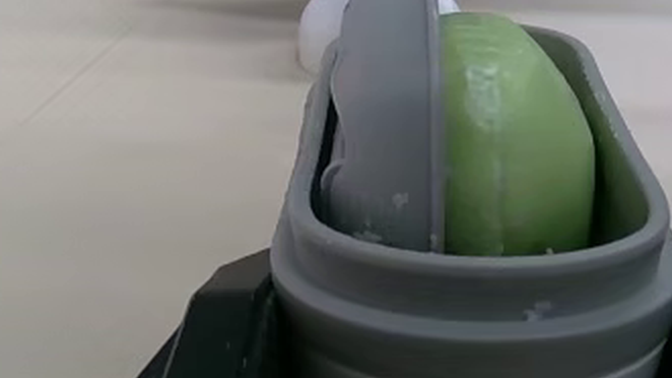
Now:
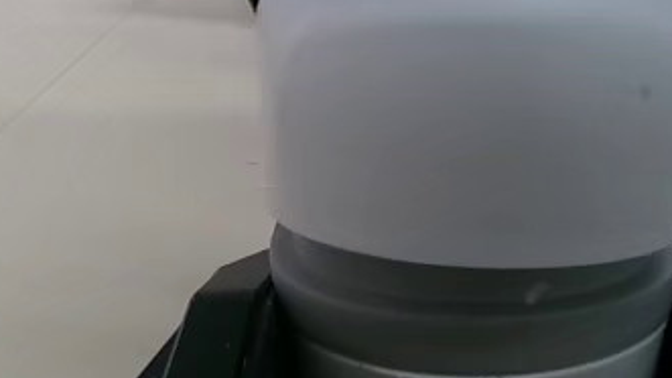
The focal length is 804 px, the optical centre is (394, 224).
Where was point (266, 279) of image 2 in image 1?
on the gripper
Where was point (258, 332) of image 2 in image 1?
on the gripper
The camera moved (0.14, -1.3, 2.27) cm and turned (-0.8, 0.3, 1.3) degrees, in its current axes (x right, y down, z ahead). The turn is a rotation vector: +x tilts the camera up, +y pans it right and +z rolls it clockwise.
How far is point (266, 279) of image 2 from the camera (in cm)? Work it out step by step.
Same point in image 1: it moves with the camera, so can't triangulate
Depth by eye ≈ 8.1 cm
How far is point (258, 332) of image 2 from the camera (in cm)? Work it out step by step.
Same point in image 1: it moves with the camera, so can't triangulate
Depth by eye ≈ 7.3 cm
